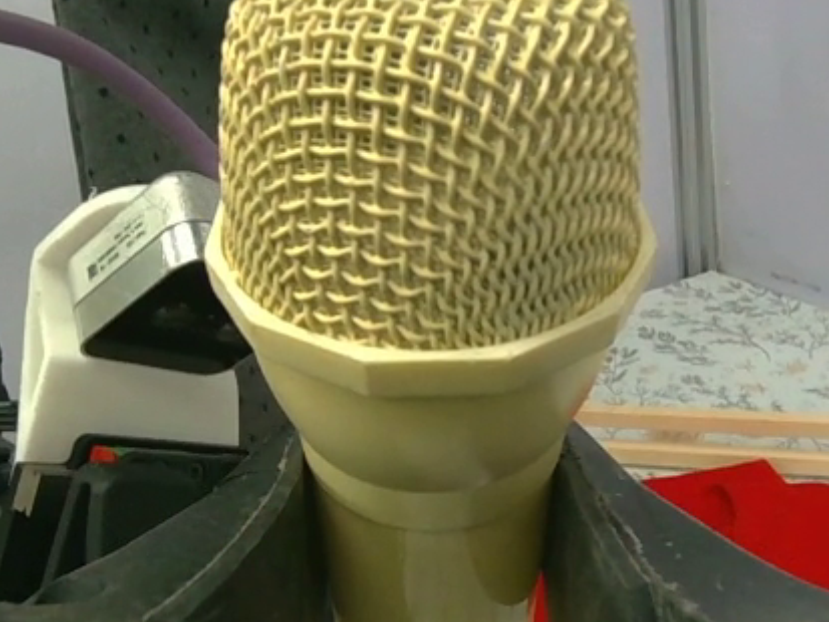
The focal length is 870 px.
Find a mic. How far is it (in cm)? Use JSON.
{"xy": [428, 265], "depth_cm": 8.3}
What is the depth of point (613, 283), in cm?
9.3
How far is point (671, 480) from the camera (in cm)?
53.9
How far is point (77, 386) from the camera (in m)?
0.177
